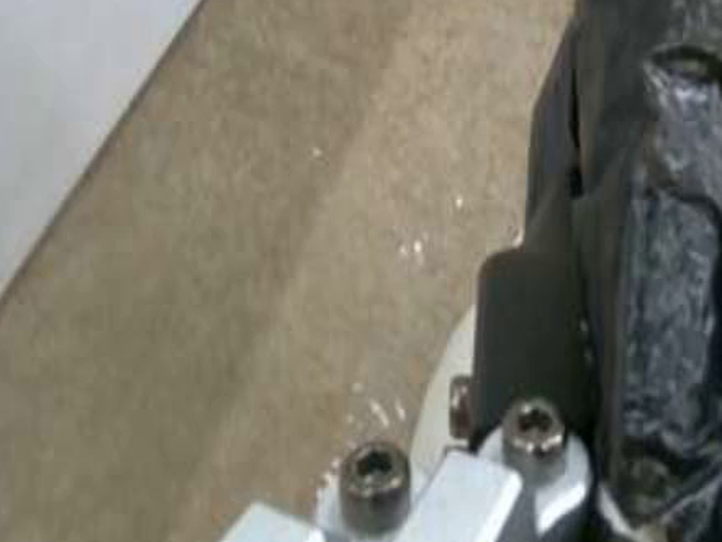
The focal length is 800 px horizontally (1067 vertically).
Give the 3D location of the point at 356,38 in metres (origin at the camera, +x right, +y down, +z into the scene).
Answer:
(-0.002, -0.138, 0.645)

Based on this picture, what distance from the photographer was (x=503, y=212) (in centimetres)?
58.6

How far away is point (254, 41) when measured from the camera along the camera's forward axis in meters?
0.63

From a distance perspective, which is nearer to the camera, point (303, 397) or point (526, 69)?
point (303, 397)

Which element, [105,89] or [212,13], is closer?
[105,89]

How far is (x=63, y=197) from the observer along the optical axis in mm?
549

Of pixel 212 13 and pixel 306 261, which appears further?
pixel 212 13

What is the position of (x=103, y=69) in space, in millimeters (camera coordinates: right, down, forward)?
(-156, -95, 541)

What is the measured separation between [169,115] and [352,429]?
22.0cm

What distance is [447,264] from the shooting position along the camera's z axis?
1.854 feet

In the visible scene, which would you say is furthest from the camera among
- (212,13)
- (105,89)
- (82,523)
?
(212,13)

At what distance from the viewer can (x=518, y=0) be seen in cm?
68.1

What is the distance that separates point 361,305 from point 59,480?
0.19 m

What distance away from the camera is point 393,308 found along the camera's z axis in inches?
21.60

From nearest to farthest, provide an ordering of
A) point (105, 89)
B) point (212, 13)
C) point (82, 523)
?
point (82, 523) → point (105, 89) → point (212, 13)

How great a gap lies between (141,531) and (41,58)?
0.20m

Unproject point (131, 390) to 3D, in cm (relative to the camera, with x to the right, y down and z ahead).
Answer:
(-13.2, 5.3, 51.4)

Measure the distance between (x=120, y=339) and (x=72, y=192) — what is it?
0.09 meters

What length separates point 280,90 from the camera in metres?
0.62

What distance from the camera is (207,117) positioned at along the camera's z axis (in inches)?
23.62

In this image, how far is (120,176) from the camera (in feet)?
1.88

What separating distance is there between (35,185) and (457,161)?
0.28 metres

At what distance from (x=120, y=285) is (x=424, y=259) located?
19.4 centimetres
